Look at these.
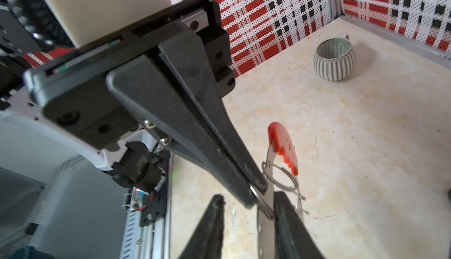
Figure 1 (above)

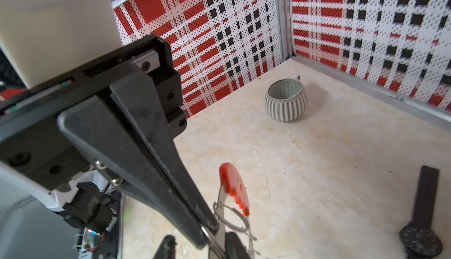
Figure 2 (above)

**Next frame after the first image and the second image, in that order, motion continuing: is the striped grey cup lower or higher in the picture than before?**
lower

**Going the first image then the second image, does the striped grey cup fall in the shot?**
yes

